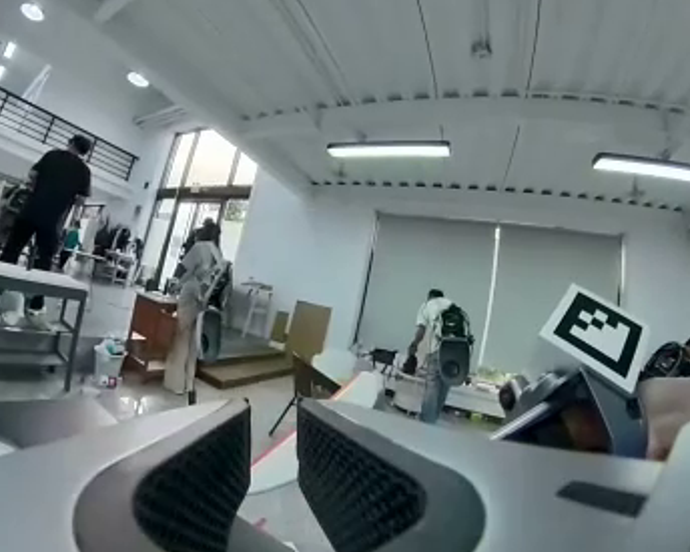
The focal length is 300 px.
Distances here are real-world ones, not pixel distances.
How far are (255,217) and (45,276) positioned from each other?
3732 millimetres

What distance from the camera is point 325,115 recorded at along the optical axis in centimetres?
271.3

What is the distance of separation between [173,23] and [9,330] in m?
2.609

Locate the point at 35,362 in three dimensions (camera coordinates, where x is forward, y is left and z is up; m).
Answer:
(1.373, 2.052, -0.662)

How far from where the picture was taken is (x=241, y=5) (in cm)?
152.8

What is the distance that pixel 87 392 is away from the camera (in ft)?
5.313

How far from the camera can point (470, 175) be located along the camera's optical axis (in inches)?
144.27

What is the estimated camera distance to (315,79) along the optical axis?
2315 mm

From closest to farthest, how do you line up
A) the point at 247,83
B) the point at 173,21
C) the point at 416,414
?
the point at 173,21, the point at 247,83, the point at 416,414

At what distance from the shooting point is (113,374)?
189.3cm

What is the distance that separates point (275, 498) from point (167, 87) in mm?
3281

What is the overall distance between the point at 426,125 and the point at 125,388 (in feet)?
11.695

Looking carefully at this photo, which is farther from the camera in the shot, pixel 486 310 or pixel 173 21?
pixel 486 310

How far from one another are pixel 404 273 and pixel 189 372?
318.0 cm

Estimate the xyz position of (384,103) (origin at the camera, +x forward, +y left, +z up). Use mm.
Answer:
(2519, -403, 1527)

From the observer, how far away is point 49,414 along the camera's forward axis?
34.2cm

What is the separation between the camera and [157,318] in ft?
7.233

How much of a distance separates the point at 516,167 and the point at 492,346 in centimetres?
226.7

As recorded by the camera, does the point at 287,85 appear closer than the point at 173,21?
No

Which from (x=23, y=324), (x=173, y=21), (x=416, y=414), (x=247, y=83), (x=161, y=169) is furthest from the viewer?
(x=161, y=169)

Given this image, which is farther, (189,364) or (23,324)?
(189,364)

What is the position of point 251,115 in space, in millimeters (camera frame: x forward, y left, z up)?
(2968, 975, 1788)

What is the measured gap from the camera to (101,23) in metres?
1.332
